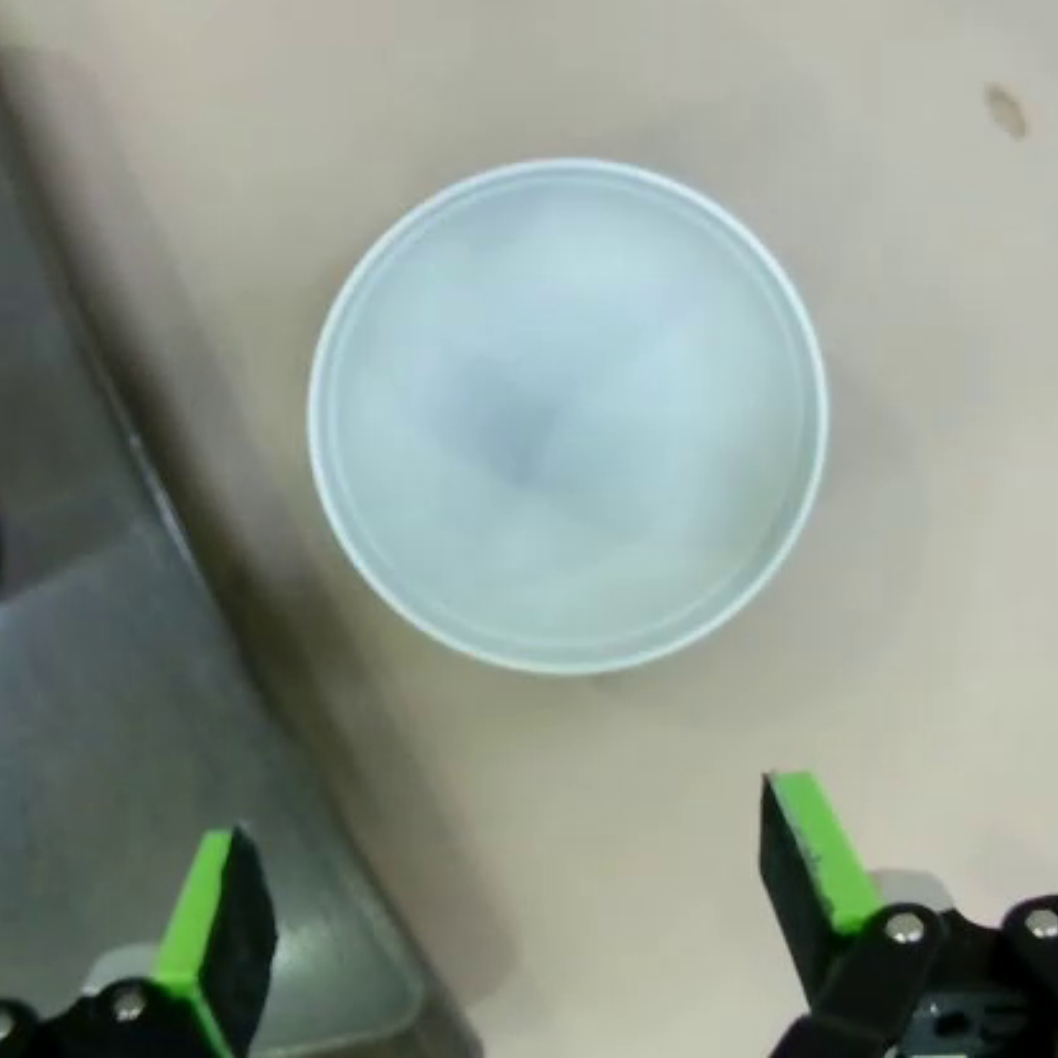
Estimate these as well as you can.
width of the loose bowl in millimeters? About 111 millimeters
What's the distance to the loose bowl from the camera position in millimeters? About 238 millimeters
